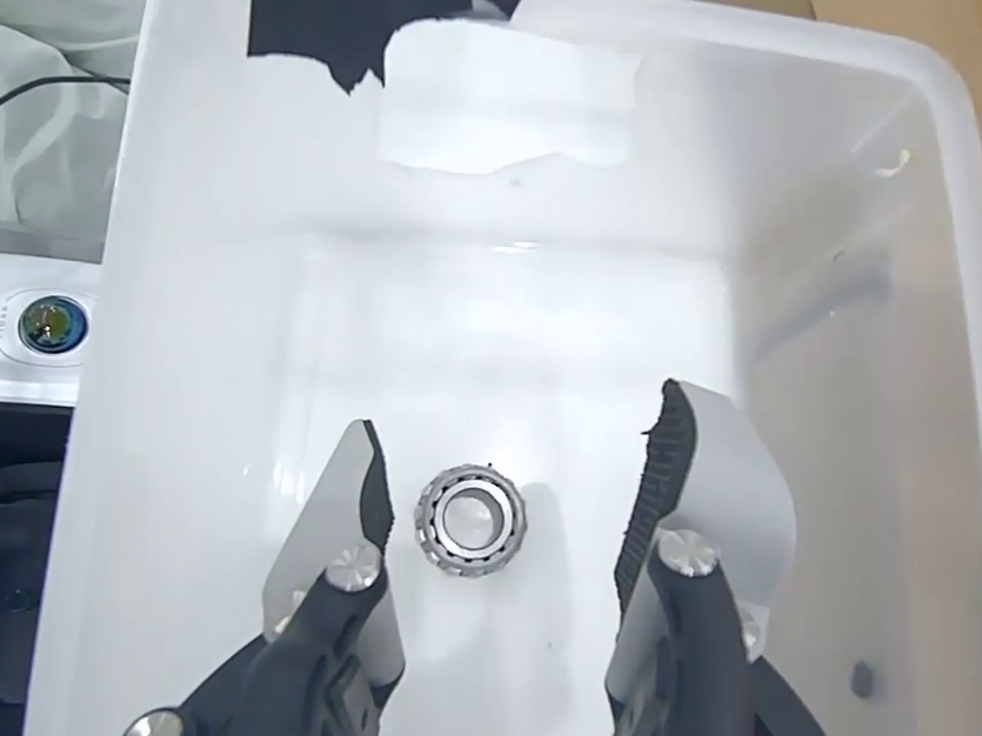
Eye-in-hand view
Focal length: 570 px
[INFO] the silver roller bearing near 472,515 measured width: 1.4 inches
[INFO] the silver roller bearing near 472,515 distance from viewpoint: 7.6 inches
